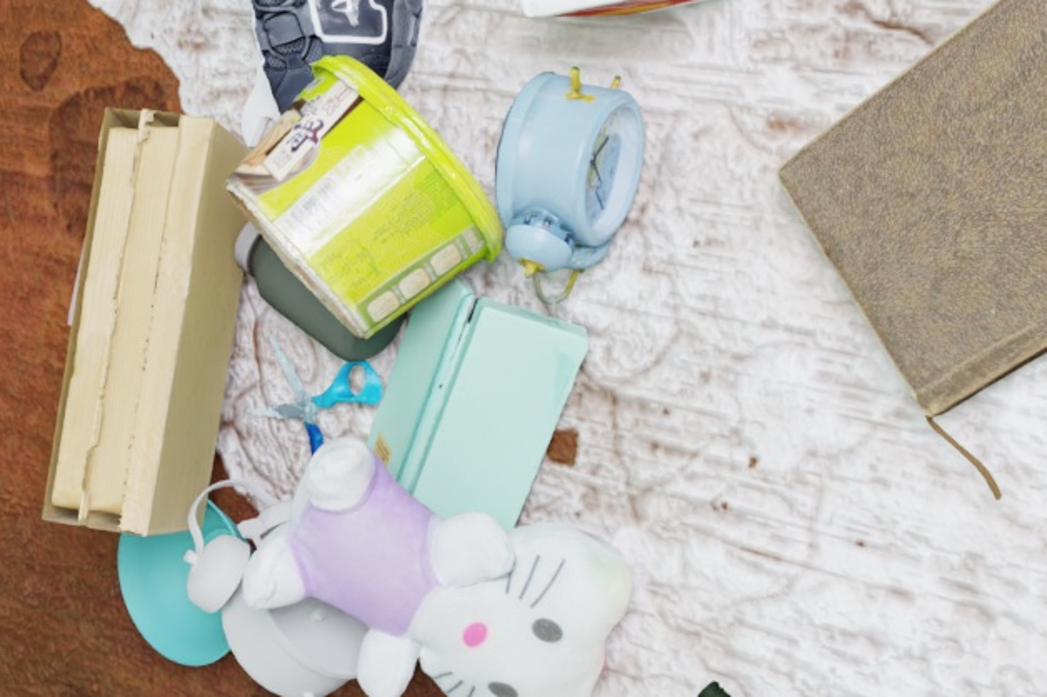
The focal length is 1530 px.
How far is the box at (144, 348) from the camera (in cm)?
94.7
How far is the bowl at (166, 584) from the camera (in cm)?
104.1
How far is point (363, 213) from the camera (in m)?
0.795
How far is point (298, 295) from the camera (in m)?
0.913
